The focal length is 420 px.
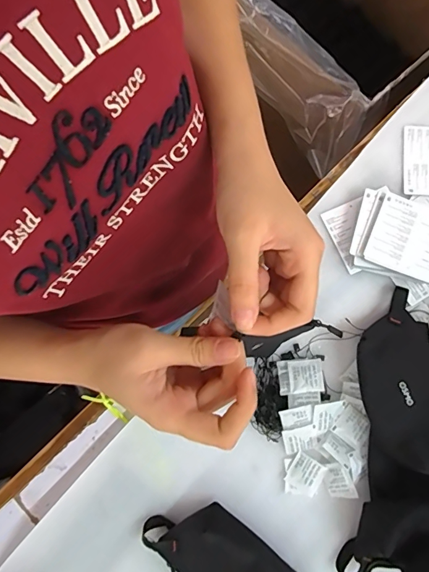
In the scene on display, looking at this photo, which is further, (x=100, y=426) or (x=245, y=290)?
(x=100, y=426)

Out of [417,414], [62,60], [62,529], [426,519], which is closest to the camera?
[62,60]

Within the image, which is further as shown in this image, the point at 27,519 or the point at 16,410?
the point at 16,410

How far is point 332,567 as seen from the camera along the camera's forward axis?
48.7 cm

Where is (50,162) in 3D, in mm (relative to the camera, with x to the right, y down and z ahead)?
(-78, -59, 208)

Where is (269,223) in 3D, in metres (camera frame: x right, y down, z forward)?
(0.033, -0.037, 0.253)

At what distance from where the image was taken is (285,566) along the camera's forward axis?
46.8 cm

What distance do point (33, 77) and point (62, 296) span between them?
139mm

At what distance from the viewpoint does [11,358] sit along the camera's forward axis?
297mm

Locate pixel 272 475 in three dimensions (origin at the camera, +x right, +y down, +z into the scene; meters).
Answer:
(0.072, 0.232, 0.509)

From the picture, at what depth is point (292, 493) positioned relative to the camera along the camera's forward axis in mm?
504

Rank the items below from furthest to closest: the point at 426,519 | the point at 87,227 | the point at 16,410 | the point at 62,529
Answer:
the point at 16,410, the point at 62,529, the point at 426,519, the point at 87,227

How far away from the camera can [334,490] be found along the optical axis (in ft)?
1.61

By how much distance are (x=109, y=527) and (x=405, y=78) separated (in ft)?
2.76

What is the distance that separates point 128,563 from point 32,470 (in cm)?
16.4

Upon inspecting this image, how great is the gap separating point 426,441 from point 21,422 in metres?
0.75

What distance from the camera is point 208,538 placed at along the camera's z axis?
45.3 cm

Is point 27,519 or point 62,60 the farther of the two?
point 27,519

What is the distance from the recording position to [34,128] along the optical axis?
198 mm

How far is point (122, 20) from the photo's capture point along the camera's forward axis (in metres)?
0.19

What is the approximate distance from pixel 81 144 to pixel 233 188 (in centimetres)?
9.1

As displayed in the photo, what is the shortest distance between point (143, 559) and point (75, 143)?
18.47 inches

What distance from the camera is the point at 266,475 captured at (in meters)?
0.51
